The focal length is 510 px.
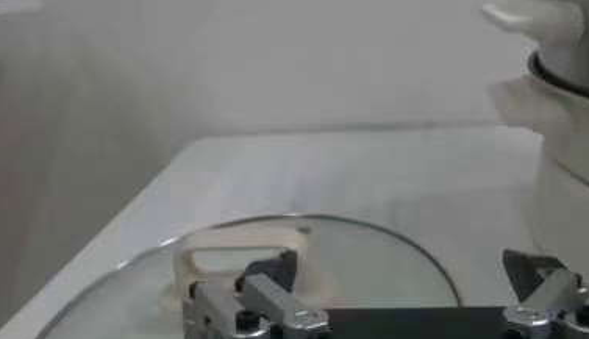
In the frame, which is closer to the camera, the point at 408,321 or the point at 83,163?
the point at 408,321

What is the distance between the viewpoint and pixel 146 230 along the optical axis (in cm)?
51.5

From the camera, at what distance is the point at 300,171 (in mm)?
599

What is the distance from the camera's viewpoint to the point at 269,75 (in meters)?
0.694

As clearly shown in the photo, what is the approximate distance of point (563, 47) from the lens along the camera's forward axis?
0.281m

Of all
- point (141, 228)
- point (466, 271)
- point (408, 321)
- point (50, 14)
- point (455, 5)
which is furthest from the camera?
point (50, 14)

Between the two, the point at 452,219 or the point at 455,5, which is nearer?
the point at 452,219

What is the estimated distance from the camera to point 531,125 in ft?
0.994

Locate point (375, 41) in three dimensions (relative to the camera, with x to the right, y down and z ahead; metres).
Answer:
(0.106, -0.166, 0.650)

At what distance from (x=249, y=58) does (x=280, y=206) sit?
0.826ft

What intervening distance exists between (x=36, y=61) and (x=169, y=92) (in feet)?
0.591

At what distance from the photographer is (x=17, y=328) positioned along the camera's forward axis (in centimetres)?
40.6

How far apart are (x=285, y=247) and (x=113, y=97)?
1.644ft

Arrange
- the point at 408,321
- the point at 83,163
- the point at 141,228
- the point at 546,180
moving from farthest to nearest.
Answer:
the point at 83,163
the point at 141,228
the point at 546,180
the point at 408,321

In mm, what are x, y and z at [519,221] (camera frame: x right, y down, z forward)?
(204, 47, 443)

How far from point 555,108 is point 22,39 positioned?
68.9 cm

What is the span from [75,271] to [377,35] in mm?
424

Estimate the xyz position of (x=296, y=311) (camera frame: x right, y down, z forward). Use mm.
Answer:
(1, 44, 166)

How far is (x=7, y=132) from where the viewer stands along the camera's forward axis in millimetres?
790

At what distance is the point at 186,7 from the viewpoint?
675 mm

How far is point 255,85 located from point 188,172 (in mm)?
154

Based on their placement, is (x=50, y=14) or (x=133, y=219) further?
(x=50, y=14)

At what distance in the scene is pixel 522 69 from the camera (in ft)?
2.068
